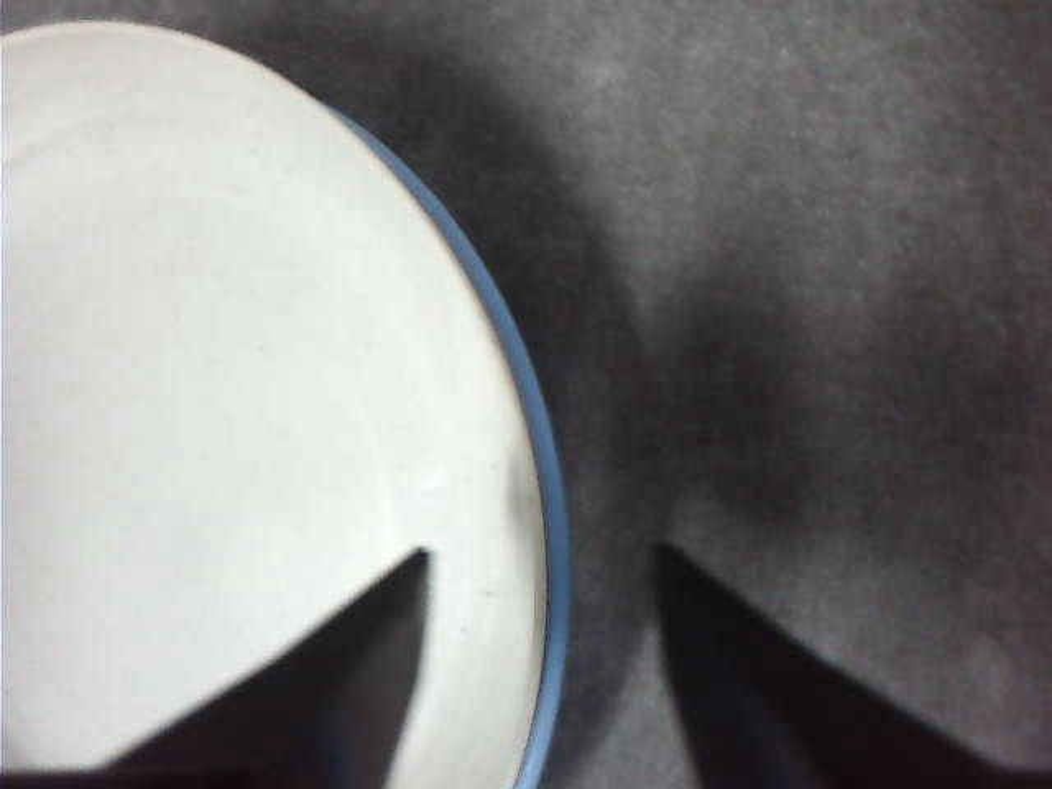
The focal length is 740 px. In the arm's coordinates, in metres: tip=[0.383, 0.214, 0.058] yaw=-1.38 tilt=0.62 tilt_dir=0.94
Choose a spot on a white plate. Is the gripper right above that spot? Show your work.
White plate: at (216, 411)
Going straight down, the gripper lands at: (545, 570)
Error right in the picture ~ -0.085 m
Error up in the picture ~ 0.028 m
Picture right, in the arm's axes = (cos(yaw), sin(yaw)) = (cos(-1.38), sin(-1.38)) = (0.190, -0.982)
Picture up, in the arm's axes = (-sin(yaw), cos(yaw)) = (0.982, 0.190)
Move = error right * picture right + error up * picture up = -0.085 * (0.190, -0.982) + 0.028 * (0.982, 0.190) = (0.011, 0.089) m
Goal = tip + move = (0.383, 0.214) + (0.011, 0.089) = (0.394, 0.303) m
Distance to move = sqrt(0.011**2 + 0.089**2) = 0.090 m
Lined up (within 0.02 m)? 0.090 >= 0.02, so no
